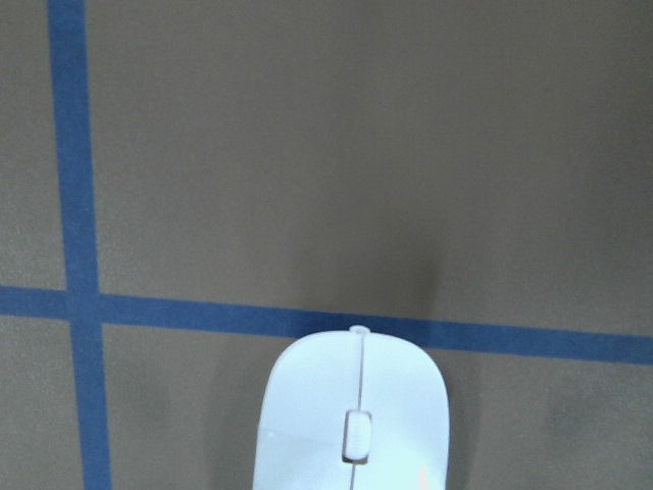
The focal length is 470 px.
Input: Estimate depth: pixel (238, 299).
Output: 15.0 cm.
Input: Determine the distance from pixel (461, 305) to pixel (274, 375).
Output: 6.2 cm.
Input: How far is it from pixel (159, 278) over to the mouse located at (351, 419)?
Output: 7.2 cm.
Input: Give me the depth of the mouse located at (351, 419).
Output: 12.8 cm.
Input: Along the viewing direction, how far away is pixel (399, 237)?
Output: 14.4 cm.
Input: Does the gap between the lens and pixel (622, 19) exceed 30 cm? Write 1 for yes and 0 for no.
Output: 0
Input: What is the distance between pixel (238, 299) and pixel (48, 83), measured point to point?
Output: 8.2 cm.
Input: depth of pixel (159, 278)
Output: 14.8 cm.
